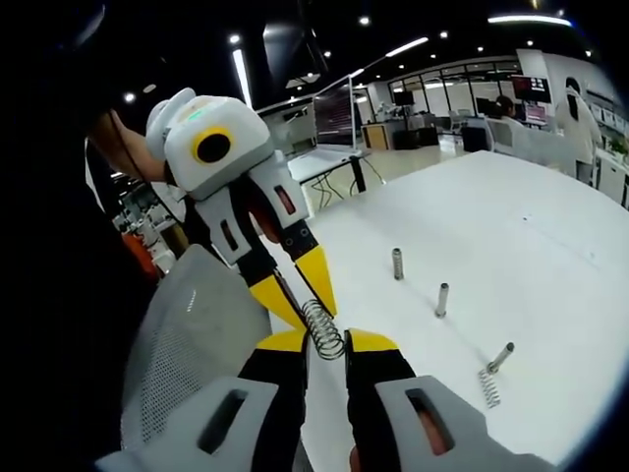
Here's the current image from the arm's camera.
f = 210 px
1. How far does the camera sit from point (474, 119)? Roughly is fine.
Approx. 307 cm
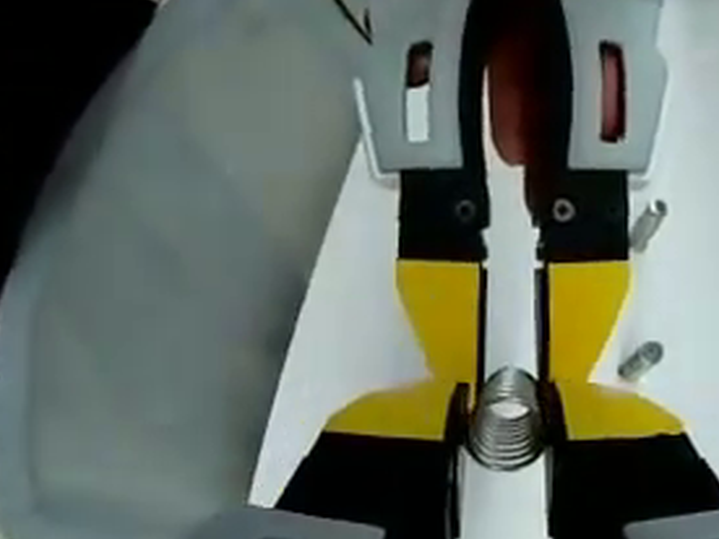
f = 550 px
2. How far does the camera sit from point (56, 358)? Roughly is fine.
Approx. 28 cm
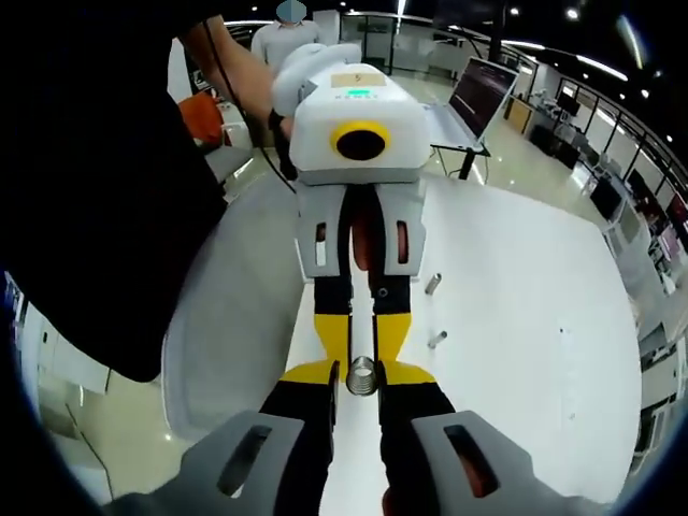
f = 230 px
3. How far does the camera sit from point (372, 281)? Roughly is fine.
Approx. 14 cm
